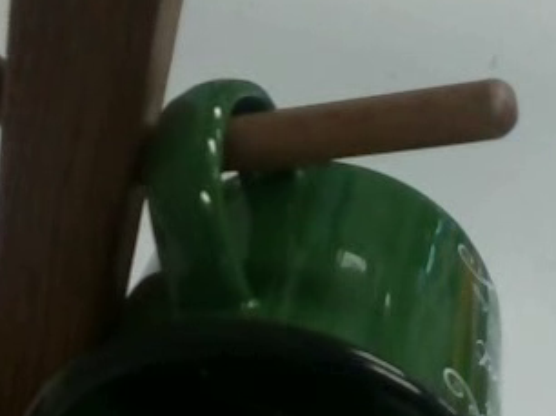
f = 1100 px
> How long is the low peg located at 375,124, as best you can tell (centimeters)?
4.8
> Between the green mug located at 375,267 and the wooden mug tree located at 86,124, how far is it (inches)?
2.3
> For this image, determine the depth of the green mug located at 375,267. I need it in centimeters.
19.8
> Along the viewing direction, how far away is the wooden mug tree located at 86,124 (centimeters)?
18.1
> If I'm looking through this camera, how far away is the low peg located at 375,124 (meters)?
0.173
